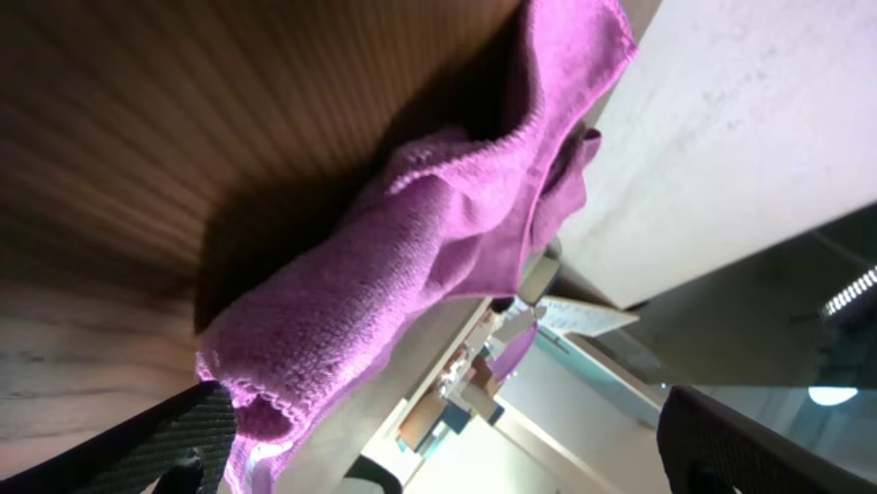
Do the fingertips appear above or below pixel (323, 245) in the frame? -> below
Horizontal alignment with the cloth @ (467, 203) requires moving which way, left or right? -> right
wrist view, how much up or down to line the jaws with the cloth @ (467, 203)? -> up by 0.4 in
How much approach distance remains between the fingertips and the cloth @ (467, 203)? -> 3.6 in
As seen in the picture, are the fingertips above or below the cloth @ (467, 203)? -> below
